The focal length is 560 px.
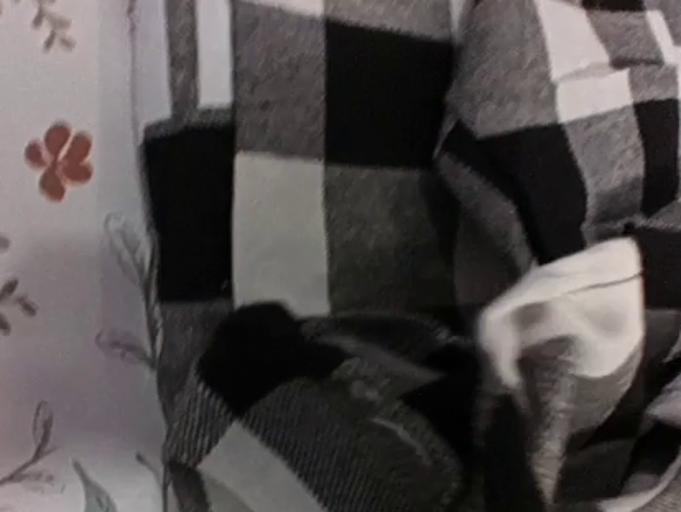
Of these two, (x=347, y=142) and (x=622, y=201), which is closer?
(x=347, y=142)

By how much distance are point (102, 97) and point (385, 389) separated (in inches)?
3.66

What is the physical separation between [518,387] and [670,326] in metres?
0.092

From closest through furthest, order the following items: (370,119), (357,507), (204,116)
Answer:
(357,507)
(204,116)
(370,119)

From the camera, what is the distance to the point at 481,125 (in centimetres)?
12.6

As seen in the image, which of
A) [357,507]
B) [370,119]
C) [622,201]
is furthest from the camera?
[622,201]

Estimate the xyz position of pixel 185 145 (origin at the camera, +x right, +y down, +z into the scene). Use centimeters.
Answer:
(-3.2, -2.3, 11.2)

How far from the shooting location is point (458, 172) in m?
0.128

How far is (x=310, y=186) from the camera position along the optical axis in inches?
4.92

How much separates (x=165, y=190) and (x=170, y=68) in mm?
27

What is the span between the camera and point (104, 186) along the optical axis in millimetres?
123

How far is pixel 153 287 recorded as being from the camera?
0.417 feet

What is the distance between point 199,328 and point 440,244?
65 mm

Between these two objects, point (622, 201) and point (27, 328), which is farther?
point (622, 201)

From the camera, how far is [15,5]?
112mm

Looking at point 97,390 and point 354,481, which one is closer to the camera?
point 354,481

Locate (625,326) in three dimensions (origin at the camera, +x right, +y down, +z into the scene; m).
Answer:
(0.056, 0.013, 0.099)

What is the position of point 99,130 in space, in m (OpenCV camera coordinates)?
(-0.057, -0.030, 0.122)

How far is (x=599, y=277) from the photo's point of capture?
98mm

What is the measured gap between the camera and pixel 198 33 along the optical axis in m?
0.113

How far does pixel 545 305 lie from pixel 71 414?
0.106m

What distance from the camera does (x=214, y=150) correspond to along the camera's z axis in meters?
0.113

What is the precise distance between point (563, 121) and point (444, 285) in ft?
0.178
